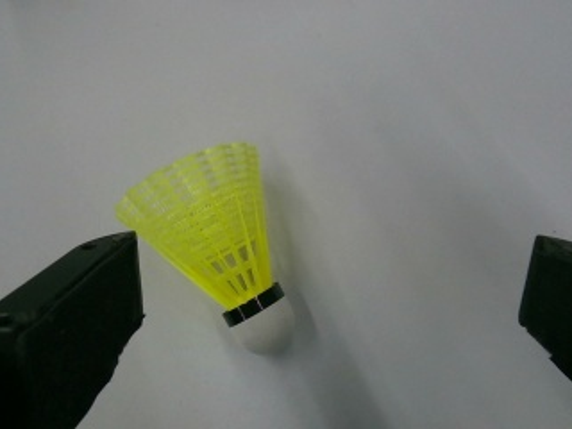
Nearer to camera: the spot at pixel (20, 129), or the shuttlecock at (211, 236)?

the shuttlecock at (211, 236)

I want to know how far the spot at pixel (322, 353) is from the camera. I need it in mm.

around 165 mm

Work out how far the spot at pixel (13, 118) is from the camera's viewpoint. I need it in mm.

around 231 mm

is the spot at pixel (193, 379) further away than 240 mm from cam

no

